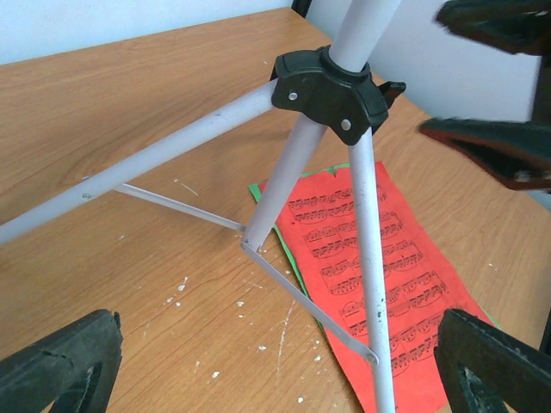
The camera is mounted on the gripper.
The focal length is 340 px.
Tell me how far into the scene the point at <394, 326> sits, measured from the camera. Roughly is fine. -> approximately 37 cm
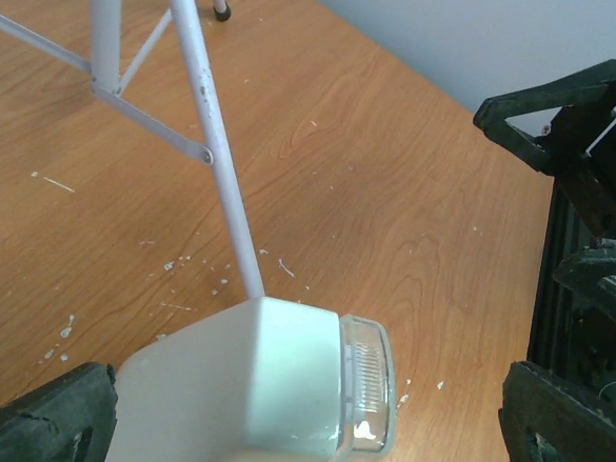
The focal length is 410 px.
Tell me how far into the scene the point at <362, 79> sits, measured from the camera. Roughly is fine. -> approximately 56 cm
